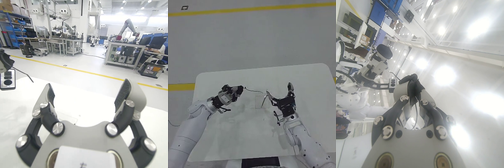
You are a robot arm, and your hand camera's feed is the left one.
Operator: distance the spot at column 167, row 96 and the spot at column 100, row 124
In m, please. Format: JSON
Robot: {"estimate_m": 2.45}
Operator: How far away does the spot at column 154, row 90 sit from the point where this was shot? In m, please. Format: JSON
Robot: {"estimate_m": 1.77}
Operator: distance from the spot at column 146, row 77 to the spot at column 127, row 136? In m, please. Format: JSON
Robot: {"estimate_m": 2.89}
Operator: In this picture, how far from the camera is the spot at column 167, row 96? In m, please. Format: JSON
Robot: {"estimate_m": 1.60}
Operator: Judging from the image, how far is the spot at column 147, row 78 from the spot at column 44, row 63? In m, please. Format: JSON
Robot: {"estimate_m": 3.61}
